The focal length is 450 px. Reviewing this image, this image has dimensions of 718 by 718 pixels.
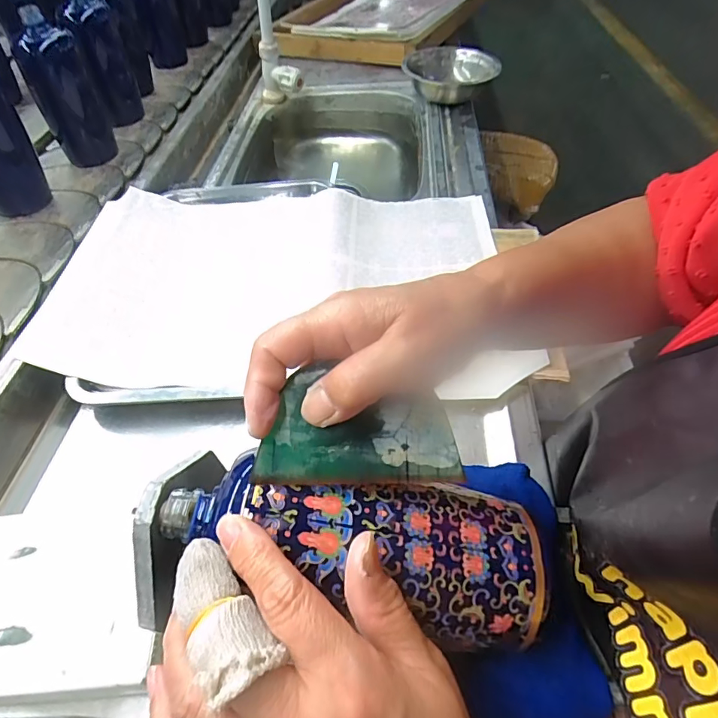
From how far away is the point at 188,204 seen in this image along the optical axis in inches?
23.73

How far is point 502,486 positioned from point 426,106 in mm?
722

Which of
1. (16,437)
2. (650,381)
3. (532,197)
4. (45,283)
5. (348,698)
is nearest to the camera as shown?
(348,698)

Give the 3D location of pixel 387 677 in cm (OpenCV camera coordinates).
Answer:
(1.0, 11.1, 16.4)

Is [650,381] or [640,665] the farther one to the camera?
[650,381]

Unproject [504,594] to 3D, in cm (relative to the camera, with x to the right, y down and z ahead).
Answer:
(6.7, 10.9, 21.9)

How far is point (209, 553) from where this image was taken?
0.618 feet

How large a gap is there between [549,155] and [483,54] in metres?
0.45

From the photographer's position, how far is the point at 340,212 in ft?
1.80

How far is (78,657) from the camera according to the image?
25.8 cm

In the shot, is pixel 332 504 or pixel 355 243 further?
pixel 355 243

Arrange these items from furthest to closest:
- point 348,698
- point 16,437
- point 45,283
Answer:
point 45,283
point 16,437
point 348,698

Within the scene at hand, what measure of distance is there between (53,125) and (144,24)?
1.296 feet

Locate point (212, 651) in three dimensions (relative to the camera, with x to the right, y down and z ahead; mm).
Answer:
(-51, 100, 157)

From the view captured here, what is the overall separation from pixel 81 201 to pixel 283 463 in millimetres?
589

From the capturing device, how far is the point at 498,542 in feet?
0.75

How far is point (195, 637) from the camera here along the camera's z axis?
0.16 meters

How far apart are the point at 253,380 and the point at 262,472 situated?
0.04 m

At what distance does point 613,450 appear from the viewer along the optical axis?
255 millimetres

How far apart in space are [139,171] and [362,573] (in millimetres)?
693

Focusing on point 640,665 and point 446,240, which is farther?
point 446,240

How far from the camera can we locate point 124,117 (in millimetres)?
771

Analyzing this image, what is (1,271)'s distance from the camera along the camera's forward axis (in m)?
0.52
